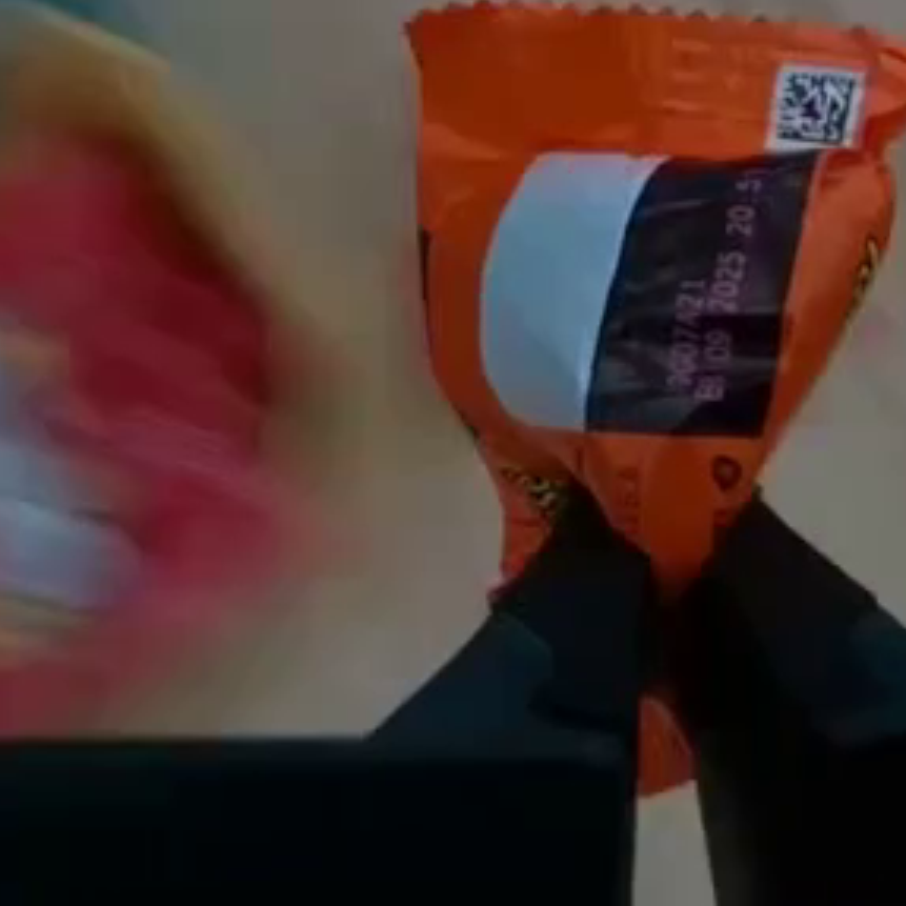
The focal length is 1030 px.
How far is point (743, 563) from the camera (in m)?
0.081
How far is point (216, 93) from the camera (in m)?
0.234
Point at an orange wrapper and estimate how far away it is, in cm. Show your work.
Pixel: (655, 146)
Endpoints: (634, 538), (677, 16)
Size in pixels = √((677 - 634)² + (538 - 16)²) = 524 px
Actual size ≈ 4.6 cm
Depth = focal length × actual size / size in pixels = 1030 × 4.6 / 524 = 9.0 cm
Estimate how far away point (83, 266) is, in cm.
15.9
